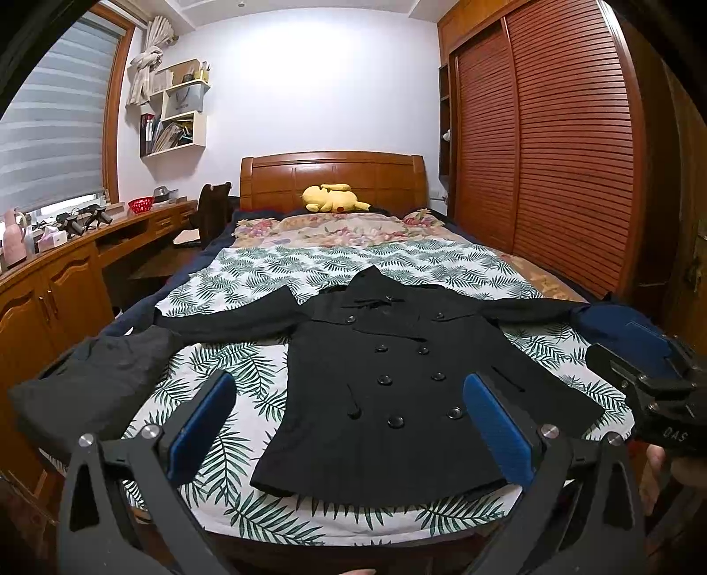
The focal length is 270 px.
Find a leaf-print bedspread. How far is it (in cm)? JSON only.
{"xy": [222, 500], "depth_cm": 20.9}
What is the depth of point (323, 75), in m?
1.655
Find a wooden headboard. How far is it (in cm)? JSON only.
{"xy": [391, 182], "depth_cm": 197.4}
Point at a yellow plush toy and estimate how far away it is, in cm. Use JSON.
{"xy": [337, 198], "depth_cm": 179.0}
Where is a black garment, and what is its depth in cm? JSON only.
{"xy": [376, 428], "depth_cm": 32.2}
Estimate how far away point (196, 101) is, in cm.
144.3
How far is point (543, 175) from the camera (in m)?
0.863
